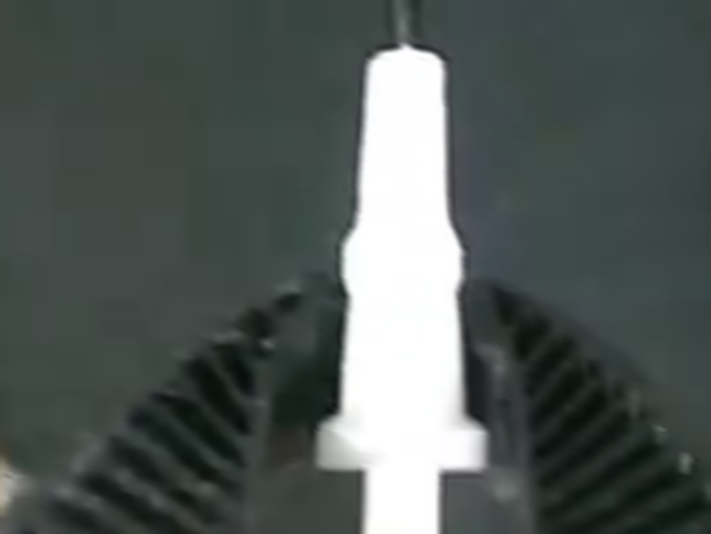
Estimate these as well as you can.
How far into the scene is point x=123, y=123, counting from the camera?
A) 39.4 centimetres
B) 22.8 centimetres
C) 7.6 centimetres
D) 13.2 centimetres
B)

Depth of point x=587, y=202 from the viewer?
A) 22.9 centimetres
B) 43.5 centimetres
A)

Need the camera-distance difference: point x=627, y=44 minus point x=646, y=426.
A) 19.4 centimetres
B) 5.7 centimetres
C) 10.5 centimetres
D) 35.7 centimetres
C)

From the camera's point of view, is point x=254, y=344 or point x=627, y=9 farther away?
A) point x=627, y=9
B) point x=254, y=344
A)

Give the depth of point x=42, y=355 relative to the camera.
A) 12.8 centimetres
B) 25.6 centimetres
B)

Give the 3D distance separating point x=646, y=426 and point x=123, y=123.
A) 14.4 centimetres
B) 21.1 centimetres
A)

